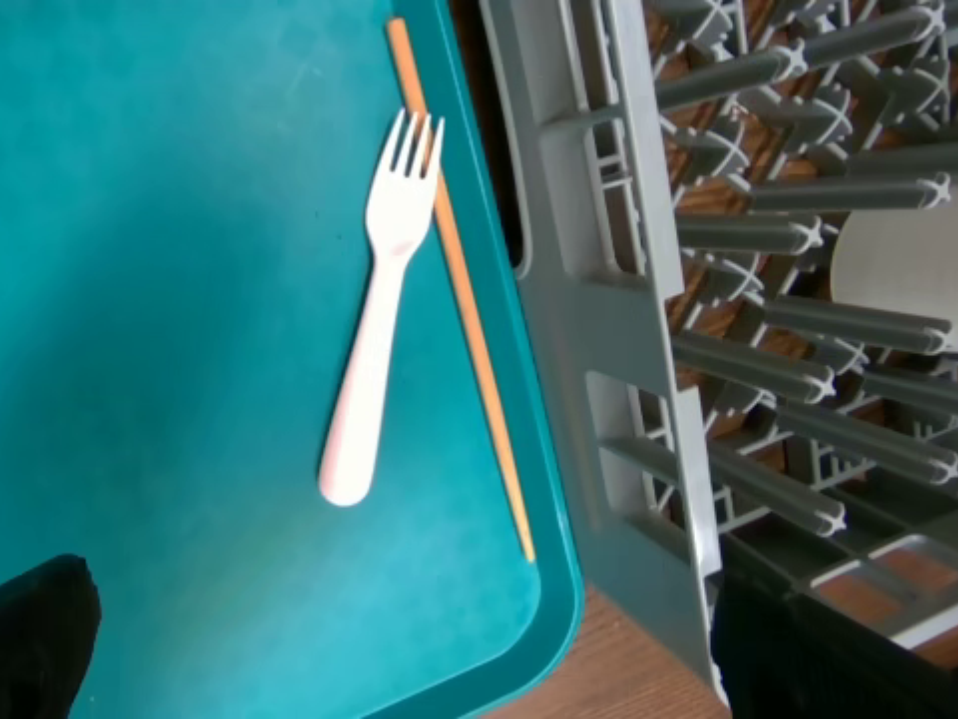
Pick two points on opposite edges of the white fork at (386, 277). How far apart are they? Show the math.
Real size ≈ 15.9 cm
Endpoints: (341, 503), (418, 117)
Size in the image = √((418 - 341)² + (503 - 117)²) = 394 px
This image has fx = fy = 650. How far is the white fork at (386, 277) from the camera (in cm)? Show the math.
Distance = focal length · real size / size in the image = 650 · 15.9 / 394 = 26.2 cm
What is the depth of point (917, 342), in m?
0.229
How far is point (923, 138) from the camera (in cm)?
29.8
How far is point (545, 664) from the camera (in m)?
0.309
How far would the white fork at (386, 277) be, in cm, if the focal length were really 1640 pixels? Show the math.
Distance = focal length · real size / size in the image = 1640 · 15.9 / 394 = 66.2 cm
